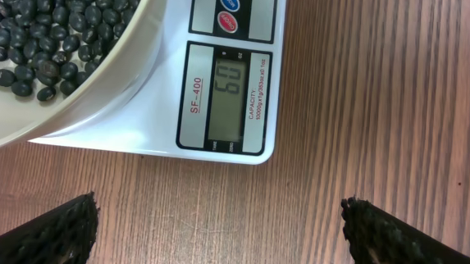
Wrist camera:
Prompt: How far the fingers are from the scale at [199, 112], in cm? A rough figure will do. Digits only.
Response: 8

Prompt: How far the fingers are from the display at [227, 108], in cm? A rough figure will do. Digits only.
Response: 8

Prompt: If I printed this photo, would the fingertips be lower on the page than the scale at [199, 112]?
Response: yes

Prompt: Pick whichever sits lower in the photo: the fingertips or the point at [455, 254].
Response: the point at [455, 254]

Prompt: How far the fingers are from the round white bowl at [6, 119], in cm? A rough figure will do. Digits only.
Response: 12

